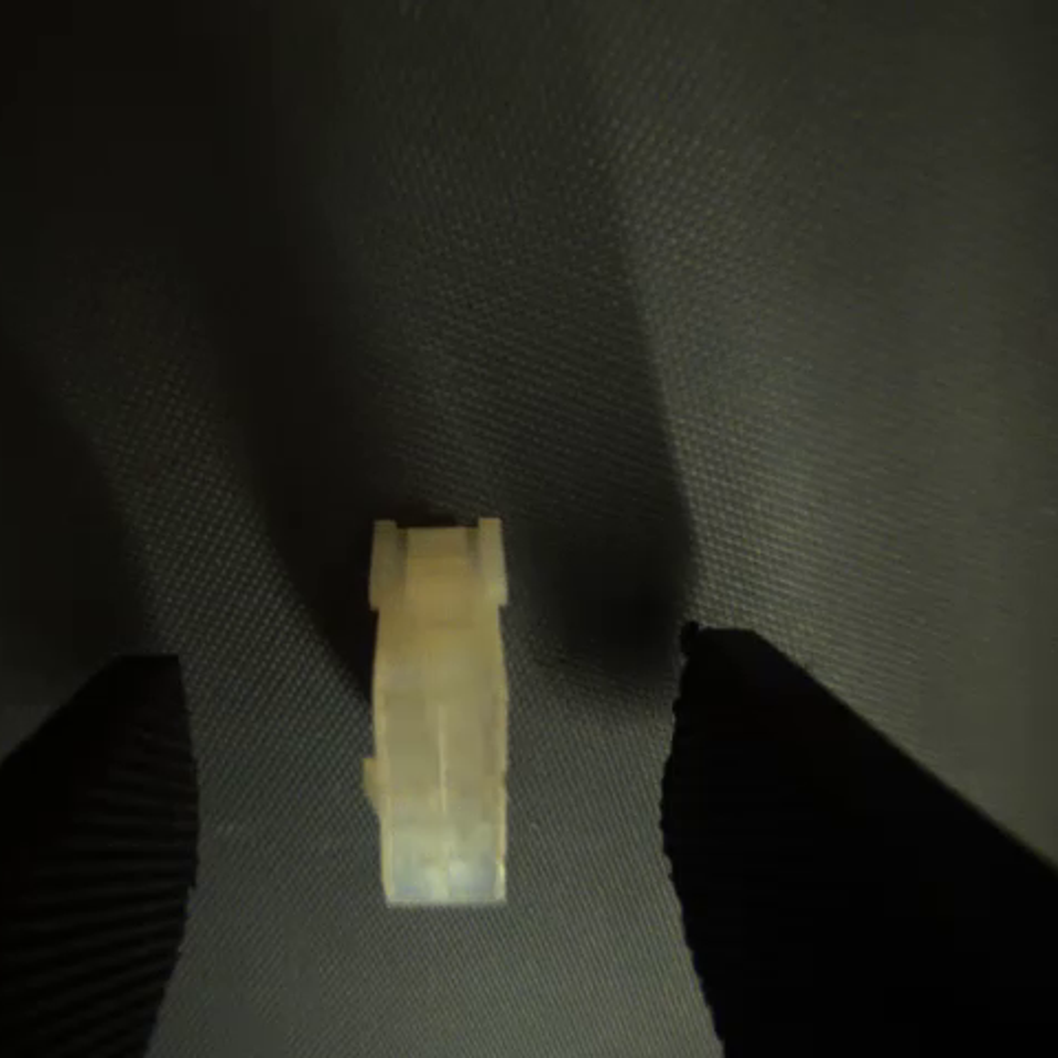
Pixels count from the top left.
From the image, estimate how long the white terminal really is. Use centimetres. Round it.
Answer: 4
